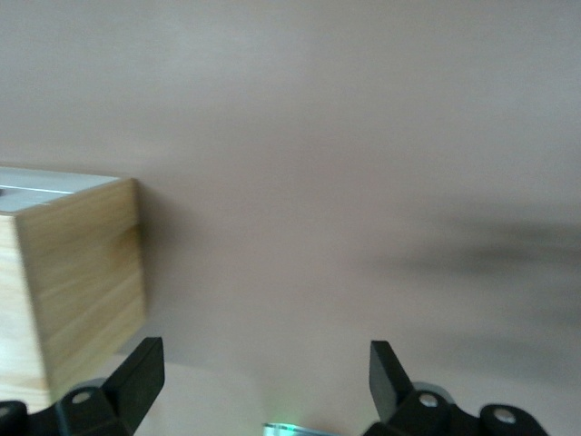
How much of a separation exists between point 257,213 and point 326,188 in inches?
4.28

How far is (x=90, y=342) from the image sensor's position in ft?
1.57

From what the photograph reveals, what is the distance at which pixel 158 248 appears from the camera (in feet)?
1.86

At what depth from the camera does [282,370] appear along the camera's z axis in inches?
23.59

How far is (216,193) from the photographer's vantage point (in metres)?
0.52

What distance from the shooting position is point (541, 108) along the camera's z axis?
41.9cm

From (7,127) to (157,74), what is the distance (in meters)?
0.27

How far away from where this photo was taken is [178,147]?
50.8 centimetres

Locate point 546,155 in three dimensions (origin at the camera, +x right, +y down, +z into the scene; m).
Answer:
(0.316, -0.080, 0.433)

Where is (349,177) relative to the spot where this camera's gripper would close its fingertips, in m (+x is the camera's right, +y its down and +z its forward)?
(0.088, -0.117, 0.318)

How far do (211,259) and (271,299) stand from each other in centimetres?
11.4

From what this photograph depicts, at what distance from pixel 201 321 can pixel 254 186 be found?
25.8 centimetres

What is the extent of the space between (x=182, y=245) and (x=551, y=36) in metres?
0.56

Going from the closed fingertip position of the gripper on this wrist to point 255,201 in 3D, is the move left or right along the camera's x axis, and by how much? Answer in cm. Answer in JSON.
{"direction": "left", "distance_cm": 4.4}

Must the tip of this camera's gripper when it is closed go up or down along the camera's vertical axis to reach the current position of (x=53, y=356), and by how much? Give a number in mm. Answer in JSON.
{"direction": "down", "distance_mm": 104}

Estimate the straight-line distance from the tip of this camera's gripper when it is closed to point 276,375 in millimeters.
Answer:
489

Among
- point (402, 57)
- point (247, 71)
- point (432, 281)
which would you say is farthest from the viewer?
point (432, 281)

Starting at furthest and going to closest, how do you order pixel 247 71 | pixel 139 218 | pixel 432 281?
pixel 139 218
pixel 432 281
pixel 247 71

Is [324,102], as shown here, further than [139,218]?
No

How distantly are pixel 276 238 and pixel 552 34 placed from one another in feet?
1.38

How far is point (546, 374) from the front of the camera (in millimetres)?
522

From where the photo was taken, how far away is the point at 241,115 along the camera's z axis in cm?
48.0

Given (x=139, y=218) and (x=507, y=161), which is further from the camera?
(x=139, y=218)

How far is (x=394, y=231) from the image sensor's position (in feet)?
1.62

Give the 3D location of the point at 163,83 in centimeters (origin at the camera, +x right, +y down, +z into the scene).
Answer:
(-17.8, -18.9, 48.3)

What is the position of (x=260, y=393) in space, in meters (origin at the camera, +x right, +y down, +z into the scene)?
(-0.057, 0.310, 0.623)

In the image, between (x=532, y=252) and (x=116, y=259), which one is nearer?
(x=532, y=252)
